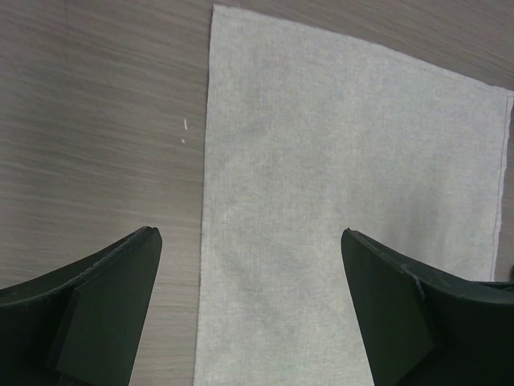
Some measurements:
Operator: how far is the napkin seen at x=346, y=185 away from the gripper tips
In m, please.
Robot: 0.288m
